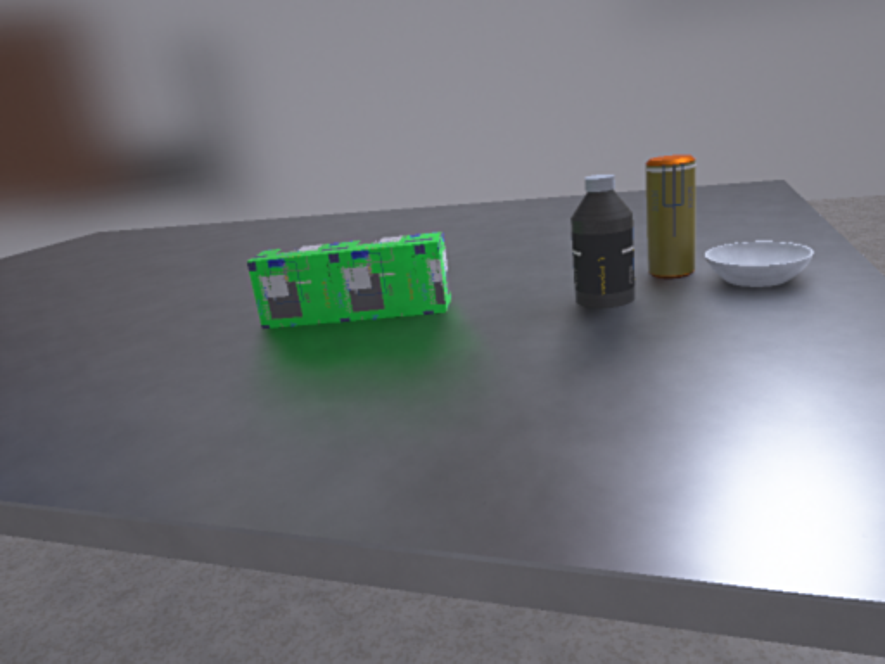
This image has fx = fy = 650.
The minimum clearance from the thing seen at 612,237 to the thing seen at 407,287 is 14.3 cm.
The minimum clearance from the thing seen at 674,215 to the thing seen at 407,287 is 23.5 cm.
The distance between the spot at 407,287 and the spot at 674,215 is 30.8 cm.
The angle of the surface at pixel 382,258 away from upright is 0°.
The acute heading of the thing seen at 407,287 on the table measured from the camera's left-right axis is 6°.
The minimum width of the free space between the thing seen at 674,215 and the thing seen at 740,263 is 1.5 cm.
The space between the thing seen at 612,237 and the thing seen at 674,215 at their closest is 5.7 cm.
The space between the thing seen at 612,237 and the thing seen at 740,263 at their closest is 8.3 cm.
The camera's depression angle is 19°.
